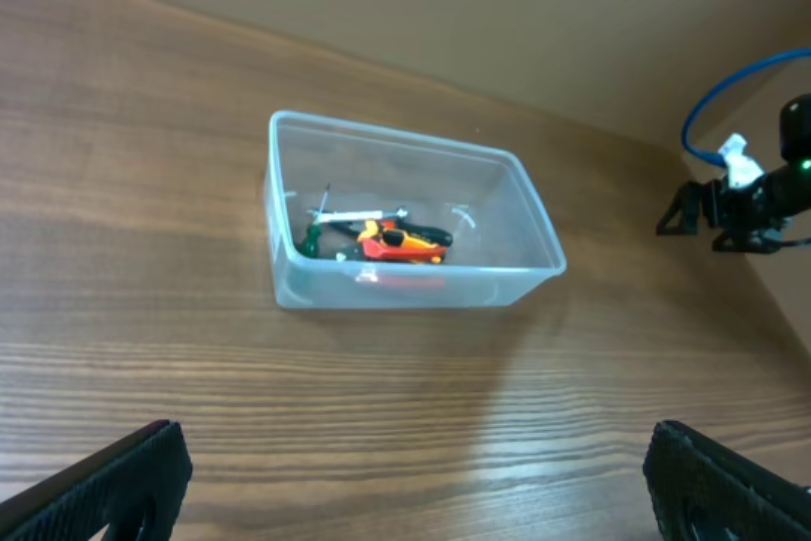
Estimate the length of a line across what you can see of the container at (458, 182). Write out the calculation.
Actual size ≈ 19.5 cm
Edges: (415, 134), (415, 307)
Size in the image = 307 − 134 = 173 px
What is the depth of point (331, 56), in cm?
73.9
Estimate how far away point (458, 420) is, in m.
0.485
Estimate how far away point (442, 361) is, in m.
0.514
